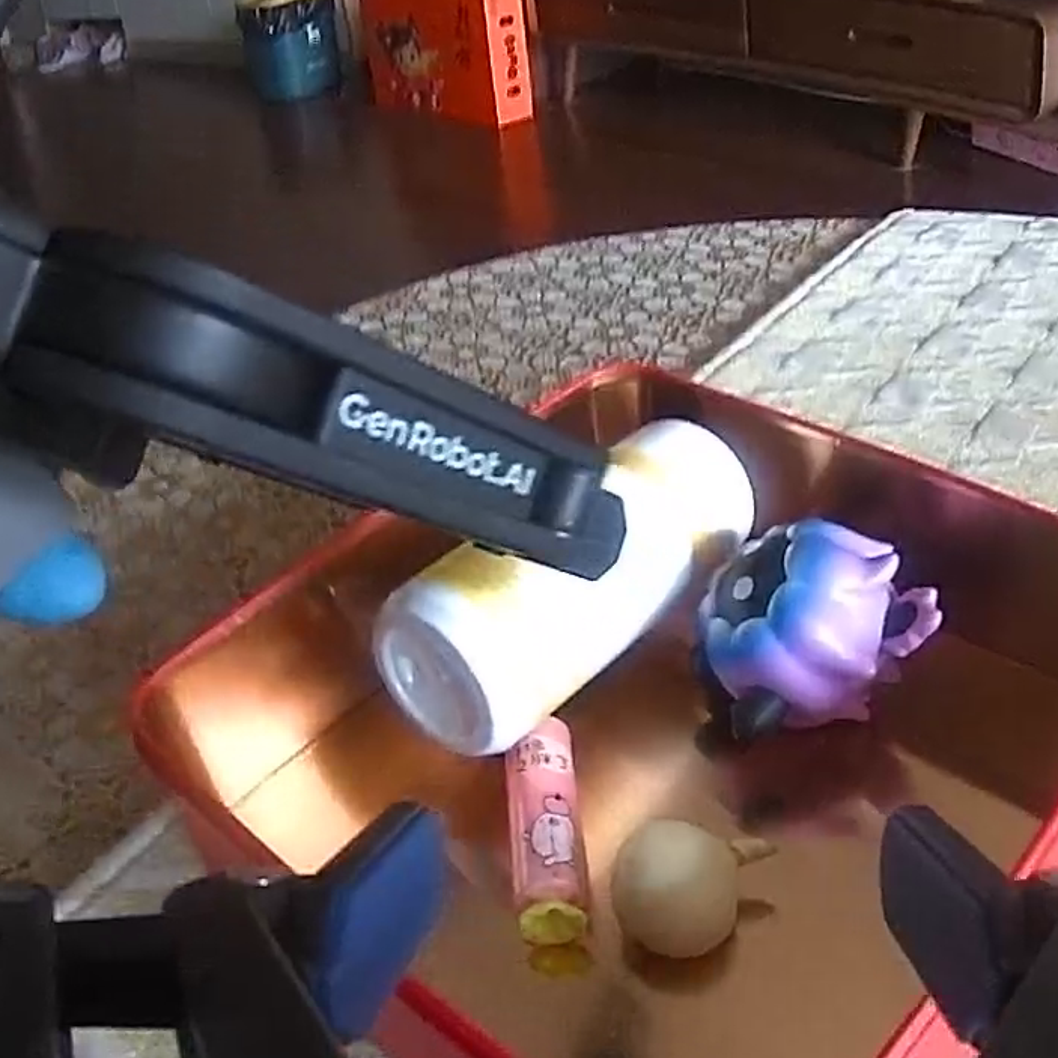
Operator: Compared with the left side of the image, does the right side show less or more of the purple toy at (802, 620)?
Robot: more
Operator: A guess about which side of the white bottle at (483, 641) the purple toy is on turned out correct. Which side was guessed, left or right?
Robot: right
